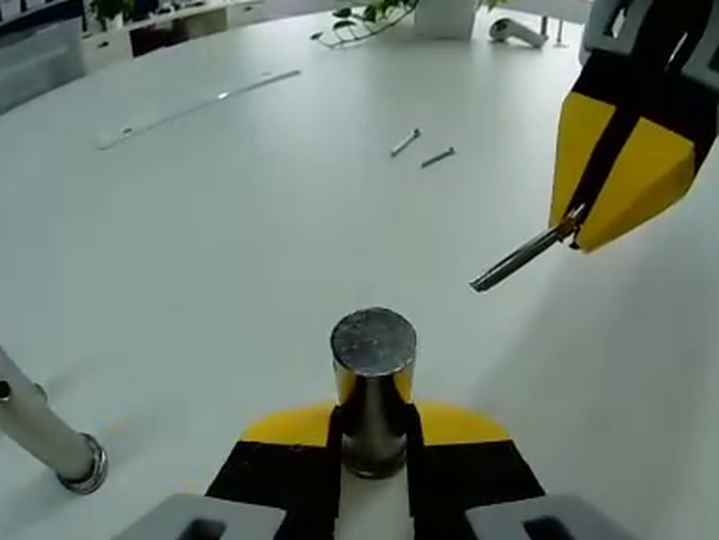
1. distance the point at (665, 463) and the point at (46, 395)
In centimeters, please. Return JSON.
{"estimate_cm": 26.4}
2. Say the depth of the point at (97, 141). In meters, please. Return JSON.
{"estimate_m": 0.357}
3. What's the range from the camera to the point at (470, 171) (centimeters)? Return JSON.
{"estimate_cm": 27.7}
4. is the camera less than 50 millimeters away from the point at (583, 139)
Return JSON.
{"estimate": false}
